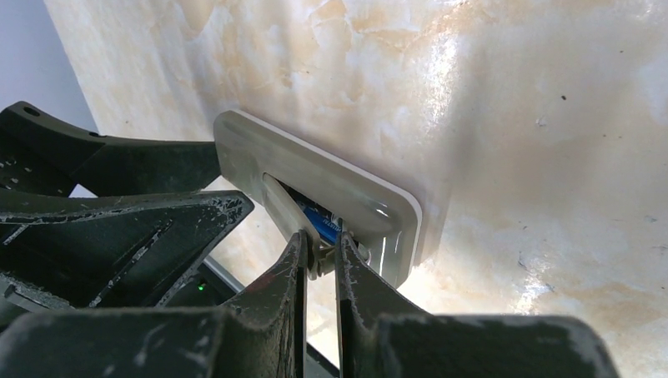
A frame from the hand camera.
Subtracting the depth of the surface at <460, 107> from that of the surface at <303, 180> gives 0.045 meters.
A string stretched from the surface at <460, 107> to the surface at <429, 32> would measure 0.025 meters.
The actual distance between the surface at <303, 180> and the surface at <529, 26> is close to 0.101 meters.
Between the surface at <650, 102> and the surface at <429, 32>, the nearer to the camera turns out to be the surface at <650, 102>.
distance from the surface at <650, 102> to the surface at <387, 219> is roughly 0.082 meters
Along the camera's viewing axis, the surface at <529, 26> is 0.093 meters out.
